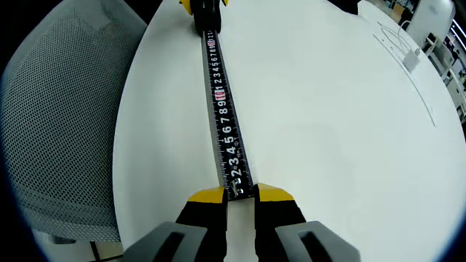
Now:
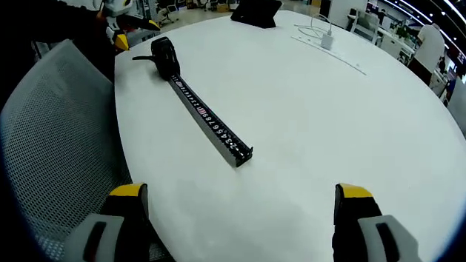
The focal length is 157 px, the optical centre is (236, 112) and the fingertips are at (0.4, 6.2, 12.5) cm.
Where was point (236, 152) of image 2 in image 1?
[234, 186]
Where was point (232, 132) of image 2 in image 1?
[243, 149]
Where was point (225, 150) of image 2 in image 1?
[222, 173]
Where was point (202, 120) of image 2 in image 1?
[213, 111]
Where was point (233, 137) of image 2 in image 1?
[241, 158]
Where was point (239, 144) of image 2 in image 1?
[244, 175]
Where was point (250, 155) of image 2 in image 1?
[249, 196]
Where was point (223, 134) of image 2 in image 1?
[231, 146]
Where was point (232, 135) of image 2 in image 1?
[242, 154]
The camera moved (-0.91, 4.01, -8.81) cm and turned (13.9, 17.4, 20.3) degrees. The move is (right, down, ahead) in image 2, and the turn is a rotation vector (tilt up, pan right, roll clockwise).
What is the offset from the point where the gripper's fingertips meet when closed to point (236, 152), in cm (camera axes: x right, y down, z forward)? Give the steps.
Same point in image 1: (234, 186)
Lens distortion: small
With the camera's turn undone = (234, 186) rotated by (-13.9, -17.4, -20.3) degrees = (220, 246)
Shift in y = 246 - 152 = 94 px
Pixels from centre = 246 - 112 = 134 px
Depth = (focal length × move down - pixels from centre × move ahead) / shift = (157 × 4.01 - 134 × (-8.81)) / 94 = (629.57 - (-1180.54)) / 94 = 1810.11 / 94 = 19.3 cm
Right of the camera = (x - centre x) × depth / focal length = (236 - 236) × 19.3 / 157 = 0.0 cm
Down from the camera = (y - centre y) × depth / focal length = (152 - 112) × 19.3 / 157 = 4.9 cm
From the fingertips = (right, down, depth) - fingertips = (0.0, 4.9, 19.3) - (0.4, 6.2, 12.5) = (-0.4, -1.3, 6.8) cm
Between the fingers? no
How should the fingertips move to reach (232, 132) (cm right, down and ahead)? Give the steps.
Same point in image 1: (243, 149)
Lens distortion: small
With the camera's turn undone = (243, 149) rotated by (-13.9, -17.4, -20.3) degrees = (215, 197)
Shift in y = 197 - 132 = 65 px
Pixels from centre = 197 - 112 = 85 px
Depth = (focal length × move down - pixels from centre × move ahead) / shift = (157 × 4.01 - 85 × (-8.81)) / 65 = (629.57 - (-748.85)) / 65 = 1378.42 / 65 = 21.2 cm
Right of the camera = (x - centre x) × depth / focal length = (232 - 236) × 21.2 / 157 = -0.5 cm
Down from the camera = (y - centre y) × depth / focal length = (132 - 112) × 21.2 / 157 = 2.7 cm
From the fingertips = (right, down, depth) - fingertips = (-0.5, 2.7, 21.2) - (0.4, 6.2, 12.5) = (-0.9, -3.5, 8.7) cm
Between the fingers? no
